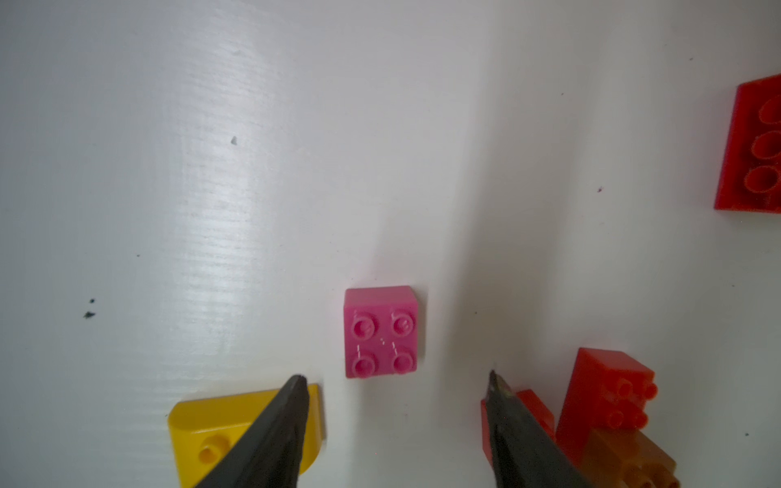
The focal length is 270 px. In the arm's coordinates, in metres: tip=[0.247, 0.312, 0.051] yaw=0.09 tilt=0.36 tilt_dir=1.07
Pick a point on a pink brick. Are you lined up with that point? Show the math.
Pink brick: pixel (380, 332)
Going straight down, the gripper lands at: (385, 364)
Error right in the image ≈ -0.002 m
Error up in the image ≈ 0.013 m
Image right, in the arm's axes = (cos(yaw), sin(yaw)) = (cos(0.09), sin(0.09)) = (0.996, 0.090)
Image up, in the arm's axes = (-sin(yaw), cos(yaw)) = (-0.090, 0.996)
Move = error right × image right + error up × image up = -0.002 × (0.996, 0.090) + 0.013 × (-0.090, 0.996) = (-0.003, 0.013) m
Goal = tip + move = (0.247, 0.312) + (-0.003, 0.013) = (0.244, 0.325) m
Length of the move = √((-0.003)² + 0.013²) = 0.013 m
Lined up (within 0.02 m)? 0.013 < 0.02, so yes
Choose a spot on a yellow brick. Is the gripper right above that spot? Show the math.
Yellow brick: pixel (202, 431)
Going straight down, the gripper lands at: (385, 364)
Error right in the image ≈ -0.074 m
Error up in the image ≈ -0.023 m
Image right, in the arm's axes = (cos(yaw), sin(yaw)) = (cos(0.09), sin(0.09)) = (0.996, 0.090)
Image up, in the arm's axes = (-sin(yaw), cos(yaw)) = (-0.090, 0.996)
Move = error right × image right + error up × image up = -0.074 × (0.996, 0.090) + (-0.023) × (-0.090, 0.996) = (-0.072, -0.030) m
Goal = tip + move = (0.247, 0.312) + (-0.072, -0.030) = (0.175, 0.282) m
Length of the move = √((-0.072)² + (-0.030)²) = 0.078 m
Lined up (within 0.02 m)? 0.078 ≥ 0.02, so no
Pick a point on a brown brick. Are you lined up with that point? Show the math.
Brown brick: pixel (625, 460)
Going straight down, the gripper lands at: (385, 364)
Error right in the image ≈ 0.110 m
Error up in the image ≈ -0.049 m
Image right, in the arm's axes = (cos(yaw), sin(yaw)) = (cos(0.09), sin(0.09)) = (0.996, 0.090)
Image up, in the arm's axes = (-sin(yaw), cos(yaw)) = (-0.090, 0.996)
Move = error right × image right + error up × image up = 0.110 × (0.996, 0.090) + (-0.049) × (-0.090, 0.996) = (0.114, -0.039) m
Goal = tip + move = (0.247, 0.312) + (0.114, -0.039) = (0.361, 0.273) m
Length of the move = √(0.114² + (-0.039)²) = 0.120 m
Lined up (within 0.02 m)? 0.120 ≥ 0.02, so no
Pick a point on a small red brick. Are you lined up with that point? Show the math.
Small red brick: pixel (609, 393)
Going straight down, the gripper lands at: (385, 364)
Error right in the image ≈ 0.116 m
Error up in the image ≈ -0.029 m
Image right, in the arm's axes = (cos(yaw), sin(yaw)) = (cos(0.09), sin(0.09)) = (0.996, 0.090)
Image up, in the arm's axes = (-sin(yaw), cos(yaw)) = (-0.090, 0.996)
Move = error right × image right + error up × image up = 0.116 × (0.996, 0.090) + (-0.029) × (-0.090, 0.996) = (0.118, -0.018) m
Goal = tip + move = (0.247, 0.312) + (0.118, -0.018) = (0.365, 0.294) m
Length of the move = √(0.118² + (-0.018)²) = 0.119 m
Lined up (within 0.02 m)? 0.119 ≥ 0.02, so no
